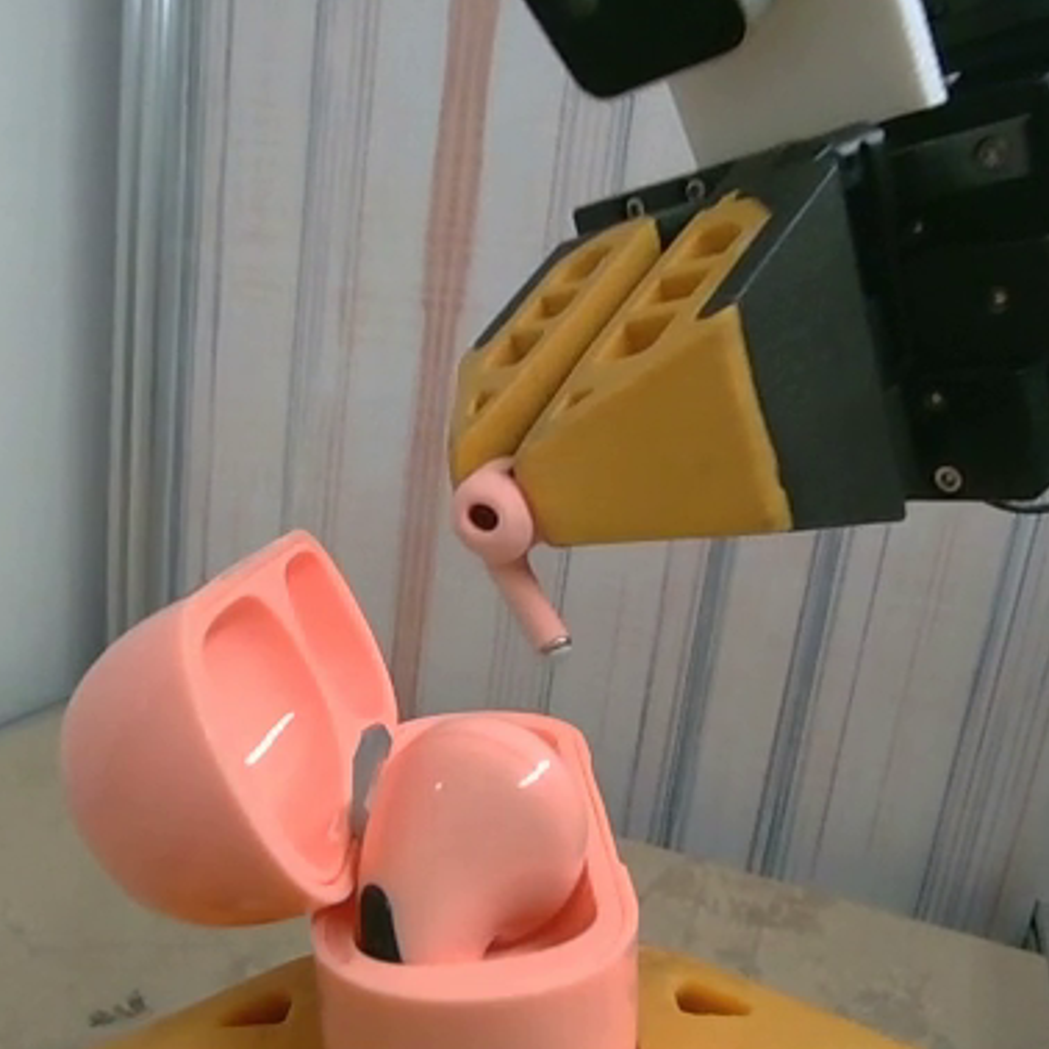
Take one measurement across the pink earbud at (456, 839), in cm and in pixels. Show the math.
True span ≈ 1.4 cm
Opposite edges: (364, 839), (584, 839)
Span in pixels = 584 − 364 = 220 px
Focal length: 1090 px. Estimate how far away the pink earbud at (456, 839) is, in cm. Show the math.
Distance = focal length × true span ÷ span in pixels = 1090 × 1.4 ÷ 220 = 6.9 cm
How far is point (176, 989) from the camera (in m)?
0.539
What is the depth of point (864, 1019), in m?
0.580
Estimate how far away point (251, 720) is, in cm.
7.6
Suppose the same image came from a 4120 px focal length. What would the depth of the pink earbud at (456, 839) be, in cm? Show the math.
Distance = focal length × true span ÷ span in pixels = 4120 × 1.4 ÷ 220 = 26.2 cm
